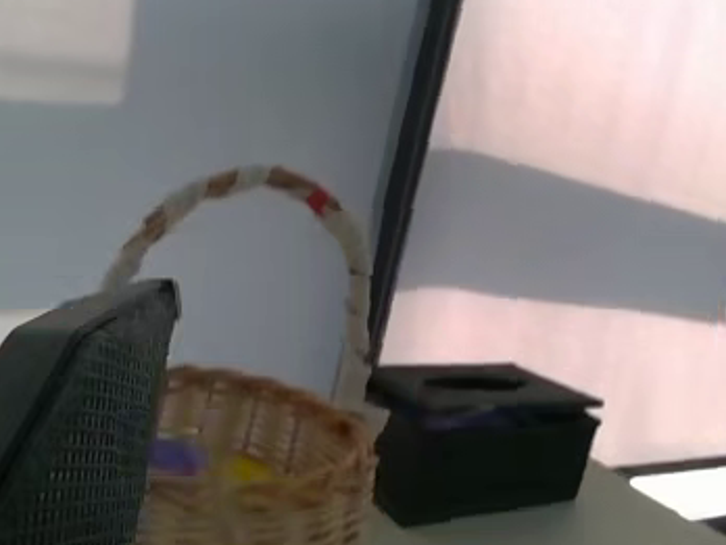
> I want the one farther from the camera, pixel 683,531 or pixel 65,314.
pixel 683,531
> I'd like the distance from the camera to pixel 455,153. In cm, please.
97.0 cm
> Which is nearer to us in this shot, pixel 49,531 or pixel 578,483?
pixel 49,531
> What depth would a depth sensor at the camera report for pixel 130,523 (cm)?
8.8 cm
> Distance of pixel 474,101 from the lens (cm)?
95.8 cm
